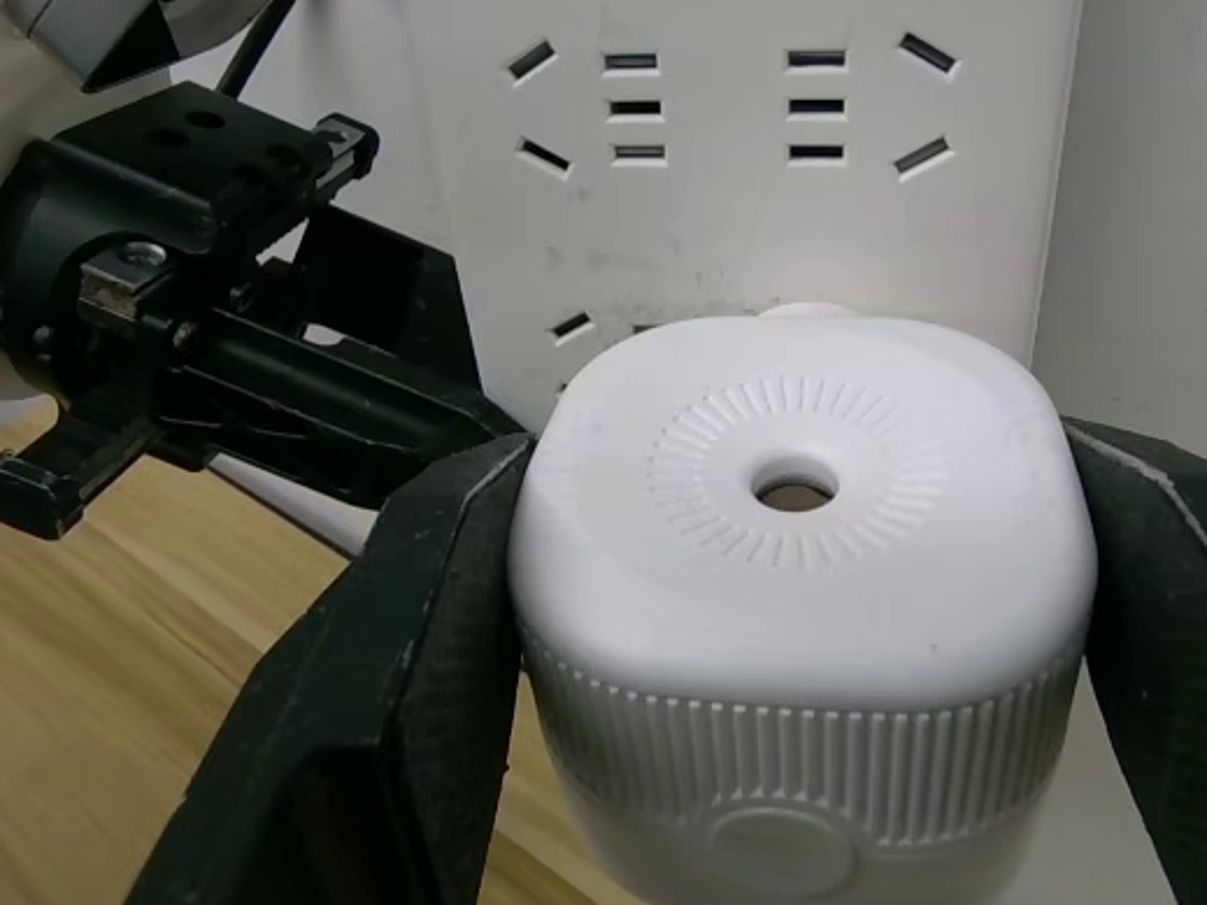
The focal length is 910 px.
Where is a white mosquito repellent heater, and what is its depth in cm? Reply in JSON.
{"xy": [782, 671], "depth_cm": 7.1}
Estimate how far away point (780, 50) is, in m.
0.100
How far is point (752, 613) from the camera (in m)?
0.075
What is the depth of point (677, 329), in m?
0.106
